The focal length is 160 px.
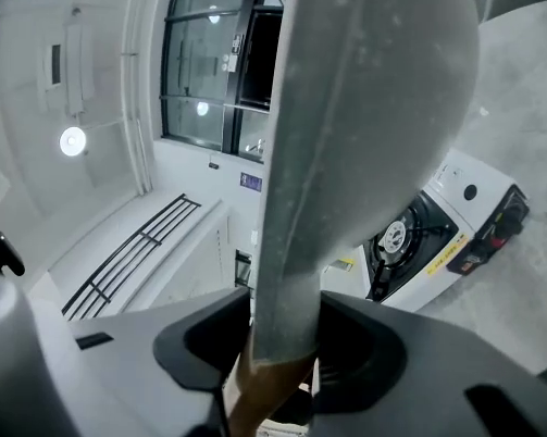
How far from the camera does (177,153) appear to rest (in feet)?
9.981

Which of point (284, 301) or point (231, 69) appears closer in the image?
point (284, 301)

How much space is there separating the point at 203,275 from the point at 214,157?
8.722ft

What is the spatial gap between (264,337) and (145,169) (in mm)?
4535

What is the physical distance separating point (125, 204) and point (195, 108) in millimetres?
2663

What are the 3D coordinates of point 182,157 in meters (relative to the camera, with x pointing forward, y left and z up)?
(3.057, 1.909, 1.266)

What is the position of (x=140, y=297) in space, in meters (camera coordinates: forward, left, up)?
(1.960, 1.982, -1.189)

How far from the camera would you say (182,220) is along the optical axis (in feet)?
10.267

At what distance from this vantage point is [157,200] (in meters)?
3.353

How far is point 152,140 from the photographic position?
2985 millimetres

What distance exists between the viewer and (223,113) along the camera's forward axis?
2532 mm

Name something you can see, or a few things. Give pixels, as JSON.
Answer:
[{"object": "stove", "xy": [438, 235]}]

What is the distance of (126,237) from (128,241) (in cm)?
15.4

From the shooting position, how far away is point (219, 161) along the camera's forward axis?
2.924m

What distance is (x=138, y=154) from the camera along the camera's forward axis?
9.767 feet

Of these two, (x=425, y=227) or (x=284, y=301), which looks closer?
(x=284, y=301)

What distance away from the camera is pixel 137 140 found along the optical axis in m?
2.799

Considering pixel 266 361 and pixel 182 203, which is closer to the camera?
pixel 266 361
